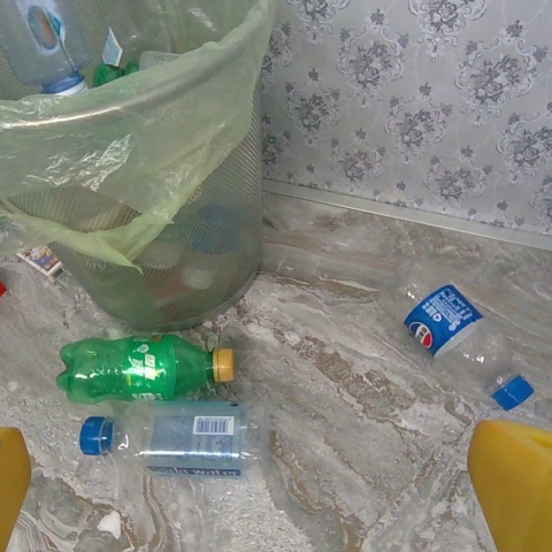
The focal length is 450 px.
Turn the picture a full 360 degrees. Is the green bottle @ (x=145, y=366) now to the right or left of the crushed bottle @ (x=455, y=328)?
left
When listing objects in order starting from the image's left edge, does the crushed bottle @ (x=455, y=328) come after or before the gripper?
after
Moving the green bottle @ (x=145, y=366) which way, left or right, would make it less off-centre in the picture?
right
